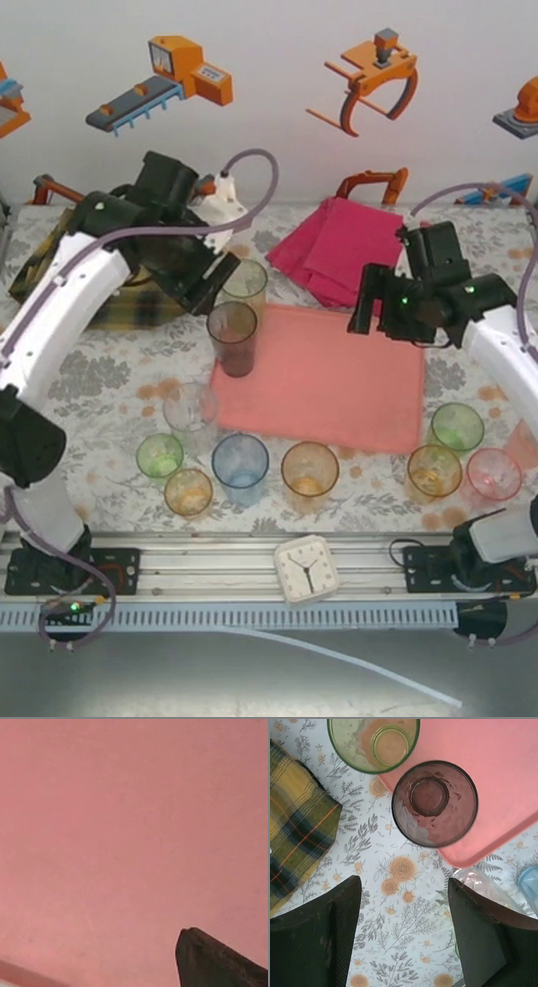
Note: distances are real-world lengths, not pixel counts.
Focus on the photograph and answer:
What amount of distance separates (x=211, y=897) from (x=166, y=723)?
10.5 cm

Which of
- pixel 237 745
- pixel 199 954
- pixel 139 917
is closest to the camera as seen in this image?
pixel 199 954

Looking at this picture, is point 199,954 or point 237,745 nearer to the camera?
point 199,954

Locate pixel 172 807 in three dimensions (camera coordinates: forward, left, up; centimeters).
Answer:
(30.0, -2.1, 2.7)

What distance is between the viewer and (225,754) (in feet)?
0.94

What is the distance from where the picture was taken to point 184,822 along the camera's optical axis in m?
0.30

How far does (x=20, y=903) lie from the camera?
334mm

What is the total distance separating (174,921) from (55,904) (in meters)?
0.08

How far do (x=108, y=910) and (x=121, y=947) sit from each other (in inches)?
1.03

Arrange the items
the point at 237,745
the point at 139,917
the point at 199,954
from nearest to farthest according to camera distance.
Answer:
1. the point at 199,954
2. the point at 237,745
3. the point at 139,917

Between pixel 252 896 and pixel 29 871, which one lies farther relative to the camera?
pixel 29 871

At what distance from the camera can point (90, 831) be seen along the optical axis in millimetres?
313

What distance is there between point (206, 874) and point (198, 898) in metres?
0.02

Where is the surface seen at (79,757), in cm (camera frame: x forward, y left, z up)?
(30.3, 3.4, 5.8)

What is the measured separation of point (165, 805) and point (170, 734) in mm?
40

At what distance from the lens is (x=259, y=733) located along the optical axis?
0.28m

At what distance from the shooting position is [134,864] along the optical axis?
31.2cm

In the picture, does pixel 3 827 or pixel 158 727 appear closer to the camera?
pixel 158 727

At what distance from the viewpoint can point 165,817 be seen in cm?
30.2

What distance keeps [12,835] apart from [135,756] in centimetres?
9.6

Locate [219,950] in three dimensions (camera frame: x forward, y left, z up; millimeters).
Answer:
(122, -20, -23)

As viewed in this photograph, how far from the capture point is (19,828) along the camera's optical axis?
32.1 cm

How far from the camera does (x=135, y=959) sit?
0.33m
